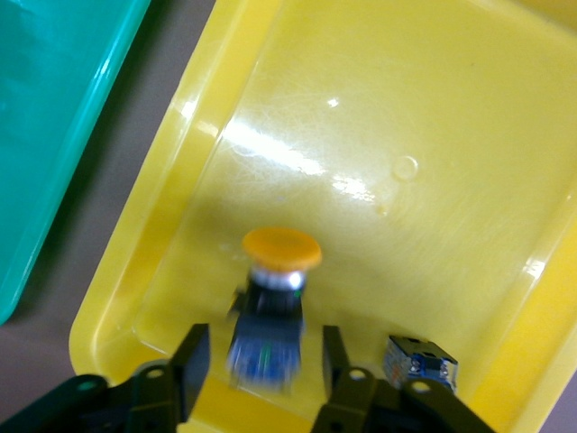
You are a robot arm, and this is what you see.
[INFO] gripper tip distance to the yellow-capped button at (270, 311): 0.016 meters.
